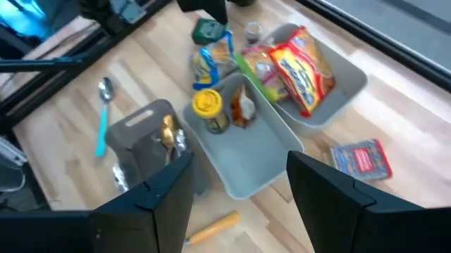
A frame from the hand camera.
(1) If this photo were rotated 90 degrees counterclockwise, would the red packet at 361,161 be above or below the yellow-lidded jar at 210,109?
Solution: above
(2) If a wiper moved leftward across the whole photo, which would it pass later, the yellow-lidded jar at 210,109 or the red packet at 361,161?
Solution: the yellow-lidded jar
